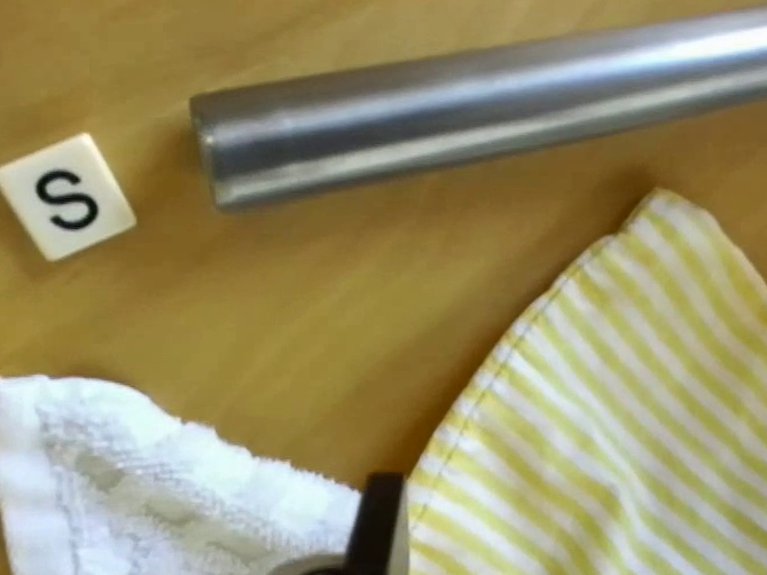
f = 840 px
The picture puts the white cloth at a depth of 0.182 m.
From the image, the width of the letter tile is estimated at 0.019 m.
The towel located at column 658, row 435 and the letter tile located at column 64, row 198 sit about 0.148 m from each other.
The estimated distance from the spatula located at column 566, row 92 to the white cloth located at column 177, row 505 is 0.118 m.
